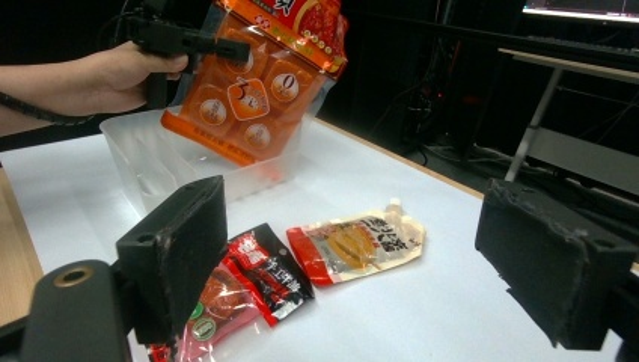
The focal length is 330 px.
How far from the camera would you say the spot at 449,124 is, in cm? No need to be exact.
212
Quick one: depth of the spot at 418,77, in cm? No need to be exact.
167
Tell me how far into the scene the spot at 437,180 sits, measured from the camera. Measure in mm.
535
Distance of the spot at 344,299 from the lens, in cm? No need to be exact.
32
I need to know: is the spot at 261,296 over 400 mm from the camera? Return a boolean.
false
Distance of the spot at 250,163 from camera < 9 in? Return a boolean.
false
